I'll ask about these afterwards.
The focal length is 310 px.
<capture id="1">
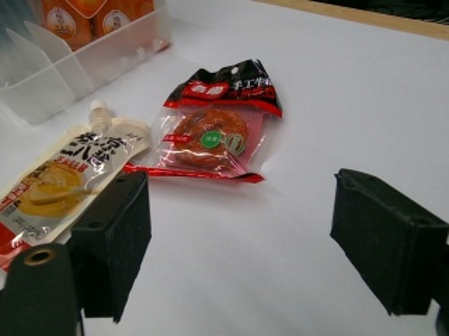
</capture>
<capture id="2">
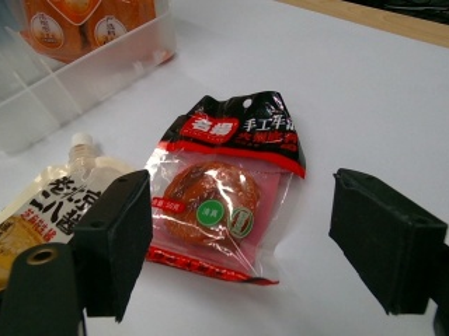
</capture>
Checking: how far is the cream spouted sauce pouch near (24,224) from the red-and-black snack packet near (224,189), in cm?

14.5

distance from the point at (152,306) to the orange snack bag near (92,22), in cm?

28.3

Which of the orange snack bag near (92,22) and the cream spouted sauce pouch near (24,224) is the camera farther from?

orange snack bag

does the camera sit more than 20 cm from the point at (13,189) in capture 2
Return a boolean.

true

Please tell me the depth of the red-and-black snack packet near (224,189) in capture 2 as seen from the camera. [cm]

19.0

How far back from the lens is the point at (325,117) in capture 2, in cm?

24.8

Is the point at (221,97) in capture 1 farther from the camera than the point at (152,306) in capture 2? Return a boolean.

true

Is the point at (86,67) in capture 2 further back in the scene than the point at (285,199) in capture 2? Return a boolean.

true

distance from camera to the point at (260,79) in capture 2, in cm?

29.5

